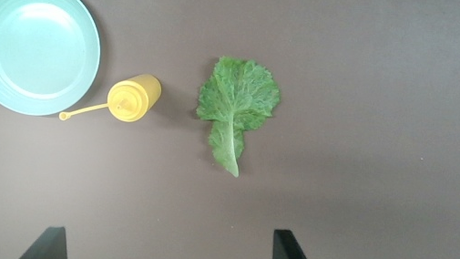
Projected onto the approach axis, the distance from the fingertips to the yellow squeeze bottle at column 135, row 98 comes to 9.2 inches.
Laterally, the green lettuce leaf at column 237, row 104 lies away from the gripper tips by 2.9 inches to the right.
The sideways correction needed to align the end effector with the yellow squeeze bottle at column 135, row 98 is 2.2 inches to the left.
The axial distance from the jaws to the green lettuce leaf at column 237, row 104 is 14.2 inches.
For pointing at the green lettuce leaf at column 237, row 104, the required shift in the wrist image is up.
